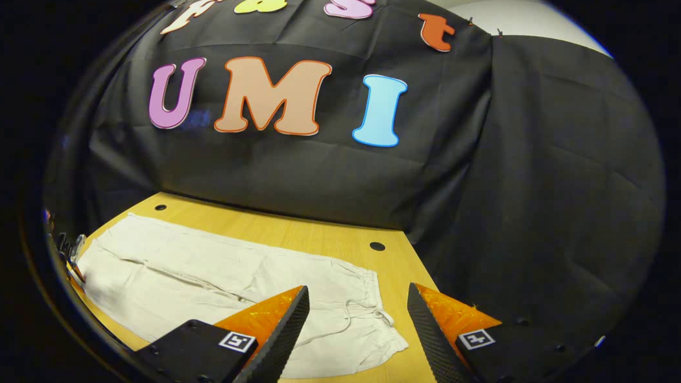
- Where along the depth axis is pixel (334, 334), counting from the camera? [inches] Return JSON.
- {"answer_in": 12}
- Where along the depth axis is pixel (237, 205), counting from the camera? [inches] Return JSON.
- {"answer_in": 31}
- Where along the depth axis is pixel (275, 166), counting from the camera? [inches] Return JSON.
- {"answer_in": 29}
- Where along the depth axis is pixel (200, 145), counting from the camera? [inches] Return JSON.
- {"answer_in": 26}
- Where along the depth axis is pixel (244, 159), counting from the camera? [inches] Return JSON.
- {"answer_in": 28}
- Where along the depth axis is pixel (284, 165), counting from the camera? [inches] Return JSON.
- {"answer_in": 29}
